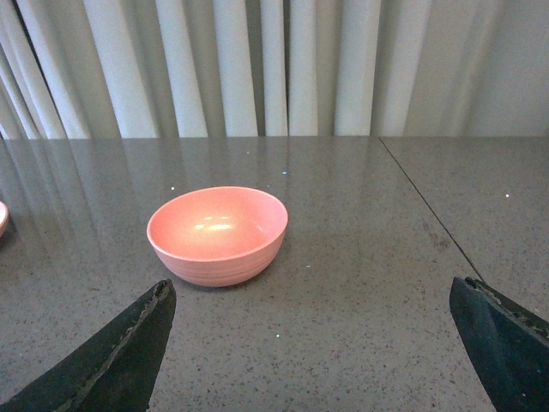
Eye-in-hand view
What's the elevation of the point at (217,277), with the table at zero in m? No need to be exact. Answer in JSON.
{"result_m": 0.03}
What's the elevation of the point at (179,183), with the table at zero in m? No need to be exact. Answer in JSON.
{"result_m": 0.00}
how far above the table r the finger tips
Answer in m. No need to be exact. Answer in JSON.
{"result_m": 0.16}
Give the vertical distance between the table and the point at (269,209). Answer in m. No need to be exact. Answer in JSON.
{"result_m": 0.04}
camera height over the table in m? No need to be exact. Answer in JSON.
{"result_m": 0.23}
